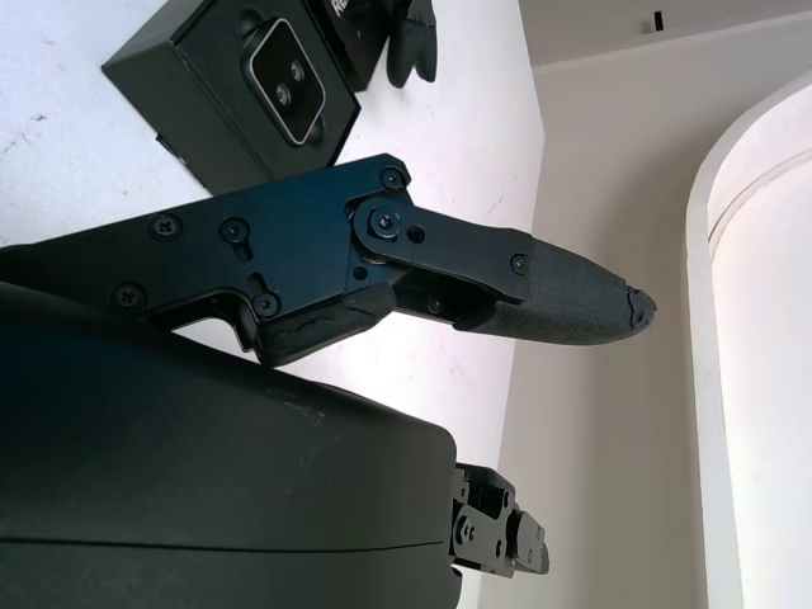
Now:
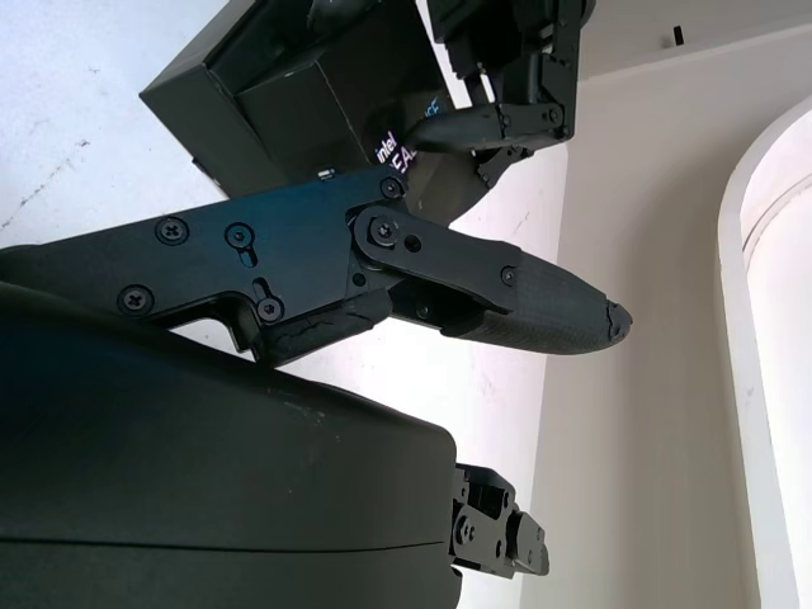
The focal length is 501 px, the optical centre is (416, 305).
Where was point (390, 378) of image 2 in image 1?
[358, 359]
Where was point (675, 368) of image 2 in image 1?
[639, 352]
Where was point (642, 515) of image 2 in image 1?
[602, 492]
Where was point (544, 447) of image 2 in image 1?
[512, 426]
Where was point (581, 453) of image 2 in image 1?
[547, 432]
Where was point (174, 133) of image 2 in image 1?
[137, 110]
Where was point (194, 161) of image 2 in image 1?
[158, 138]
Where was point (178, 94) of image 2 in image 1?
[143, 69]
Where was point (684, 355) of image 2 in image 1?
[648, 340]
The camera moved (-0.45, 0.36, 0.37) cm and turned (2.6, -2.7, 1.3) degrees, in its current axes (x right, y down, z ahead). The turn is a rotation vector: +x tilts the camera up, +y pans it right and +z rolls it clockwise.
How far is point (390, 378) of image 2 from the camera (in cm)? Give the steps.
Same point in image 1: (358, 359)
Lens distortion: small
Corrected for the turn = (358, 359) rotated by (-2.6, 2.7, -1.3) degrees = (383, 383)
Parallax in x = 383 − 390 = -7 px, too small to triangulate
Depth by eye ≈ 34.9 cm
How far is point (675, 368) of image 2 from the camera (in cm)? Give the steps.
Same point in image 1: (639, 352)
Lens distortion: small
Corrected for the turn = (639, 352) rotated by (-2.6, 2.7, -1.3) degrees = (670, 371)
Parallax in x = 670 − 675 = -5 px, too small to triangulate
Depth by eye ≈ 68.7 cm
